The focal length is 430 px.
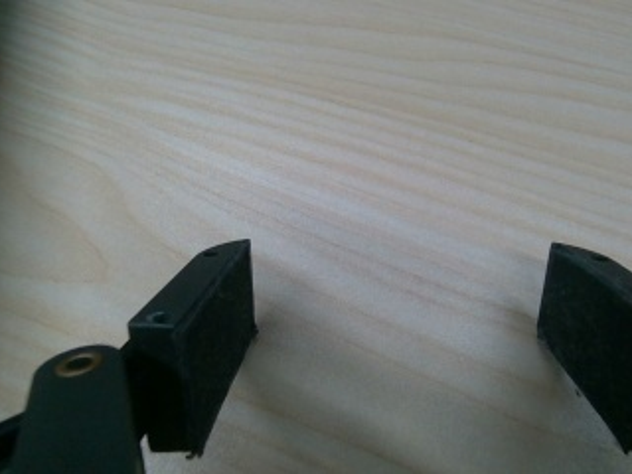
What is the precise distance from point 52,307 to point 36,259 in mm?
16

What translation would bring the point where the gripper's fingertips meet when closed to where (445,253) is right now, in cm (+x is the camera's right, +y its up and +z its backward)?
(1.6, 0.2, -0.1)

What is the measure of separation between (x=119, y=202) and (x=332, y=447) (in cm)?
9.0

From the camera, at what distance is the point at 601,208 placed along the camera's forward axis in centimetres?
11.5

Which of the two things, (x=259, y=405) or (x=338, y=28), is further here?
(x=338, y=28)

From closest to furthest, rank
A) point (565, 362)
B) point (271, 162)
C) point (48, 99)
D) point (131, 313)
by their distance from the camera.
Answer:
point (565, 362)
point (131, 313)
point (271, 162)
point (48, 99)

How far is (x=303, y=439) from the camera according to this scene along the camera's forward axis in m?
0.093

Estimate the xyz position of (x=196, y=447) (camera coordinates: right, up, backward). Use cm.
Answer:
(-1.7, -3.0, -6.4)

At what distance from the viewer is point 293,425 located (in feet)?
0.311

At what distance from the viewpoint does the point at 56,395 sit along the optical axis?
5.1 cm

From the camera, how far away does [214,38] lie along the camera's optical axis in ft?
0.540

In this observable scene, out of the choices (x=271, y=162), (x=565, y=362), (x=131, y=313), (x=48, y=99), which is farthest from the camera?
(x=48, y=99)

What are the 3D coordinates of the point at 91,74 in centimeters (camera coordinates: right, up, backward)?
(-7.9, 5.8, -15.9)

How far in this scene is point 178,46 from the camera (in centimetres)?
16.4

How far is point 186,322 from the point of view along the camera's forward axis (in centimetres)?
6.1

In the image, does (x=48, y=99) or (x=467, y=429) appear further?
(x=48, y=99)

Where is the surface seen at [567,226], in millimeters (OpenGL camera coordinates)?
(70, 3, -113)

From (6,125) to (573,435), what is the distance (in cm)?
18.5

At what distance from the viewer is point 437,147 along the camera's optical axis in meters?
0.131

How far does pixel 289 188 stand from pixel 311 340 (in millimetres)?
46

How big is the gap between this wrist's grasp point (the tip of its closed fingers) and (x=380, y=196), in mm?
22

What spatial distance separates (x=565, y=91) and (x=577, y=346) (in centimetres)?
10.1

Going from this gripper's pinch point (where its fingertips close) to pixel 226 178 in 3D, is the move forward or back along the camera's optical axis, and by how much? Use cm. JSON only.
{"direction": "forward", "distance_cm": 2.0}

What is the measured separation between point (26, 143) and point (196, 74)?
0.189ft

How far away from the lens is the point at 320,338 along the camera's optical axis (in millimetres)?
104

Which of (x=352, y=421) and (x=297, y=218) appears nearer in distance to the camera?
(x=352, y=421)

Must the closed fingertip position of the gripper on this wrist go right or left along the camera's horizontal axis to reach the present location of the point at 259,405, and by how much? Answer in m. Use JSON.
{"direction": "left", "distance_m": 0.031}
